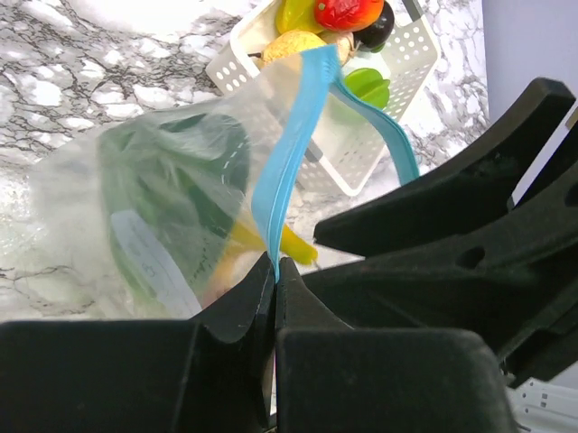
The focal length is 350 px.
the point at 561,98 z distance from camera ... 4.8 in
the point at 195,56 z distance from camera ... 14.8 in
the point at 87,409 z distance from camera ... 1.2 in
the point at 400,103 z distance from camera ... 18.9 in
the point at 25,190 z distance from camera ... 11.3 in
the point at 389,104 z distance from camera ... 19.8 in
